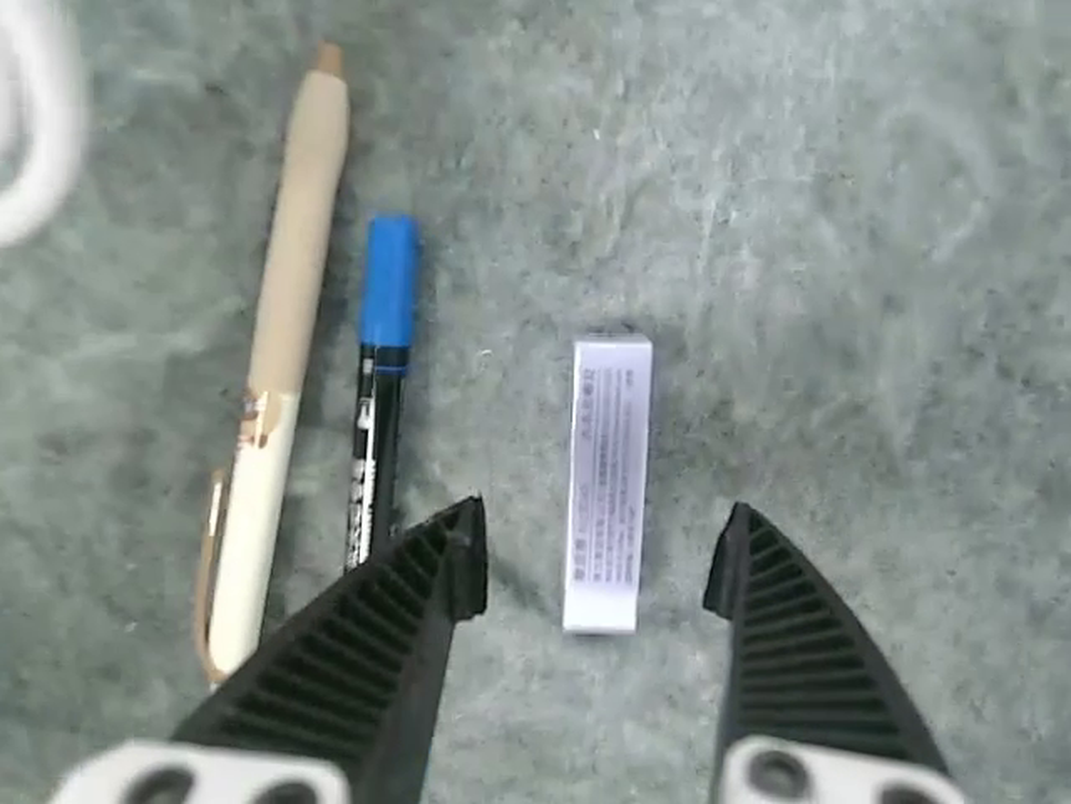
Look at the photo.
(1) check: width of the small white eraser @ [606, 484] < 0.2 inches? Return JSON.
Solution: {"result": false}
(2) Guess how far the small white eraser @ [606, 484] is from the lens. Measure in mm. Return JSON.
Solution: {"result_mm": 153}
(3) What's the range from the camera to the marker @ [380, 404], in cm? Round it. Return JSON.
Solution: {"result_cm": 16}
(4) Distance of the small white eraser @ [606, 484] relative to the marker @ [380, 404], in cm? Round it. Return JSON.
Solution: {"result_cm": 5}
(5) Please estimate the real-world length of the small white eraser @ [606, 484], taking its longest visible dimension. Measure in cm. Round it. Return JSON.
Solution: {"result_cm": 6}
